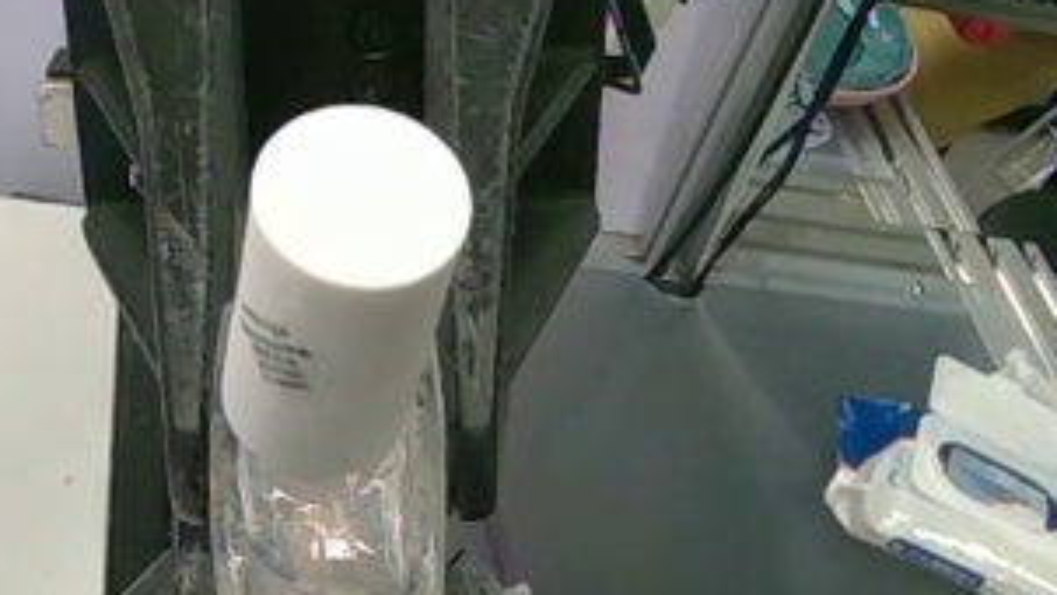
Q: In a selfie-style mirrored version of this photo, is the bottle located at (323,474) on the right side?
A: yes
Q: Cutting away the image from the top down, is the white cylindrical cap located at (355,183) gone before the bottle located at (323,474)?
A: yes
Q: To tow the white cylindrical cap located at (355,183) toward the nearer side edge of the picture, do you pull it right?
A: no
